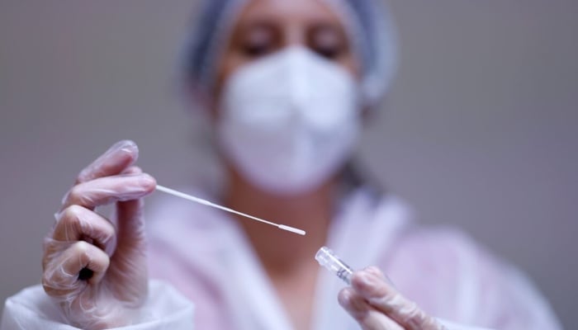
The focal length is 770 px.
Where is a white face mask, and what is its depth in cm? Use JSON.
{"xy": [288, 120], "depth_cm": 71.4}
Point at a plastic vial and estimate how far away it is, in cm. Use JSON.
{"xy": [334, 264], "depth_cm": 53.1}
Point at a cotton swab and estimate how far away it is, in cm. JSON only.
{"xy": [225, 209], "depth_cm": 54.3}
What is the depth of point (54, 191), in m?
0.926
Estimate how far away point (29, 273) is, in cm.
89.7
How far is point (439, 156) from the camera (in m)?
0.979
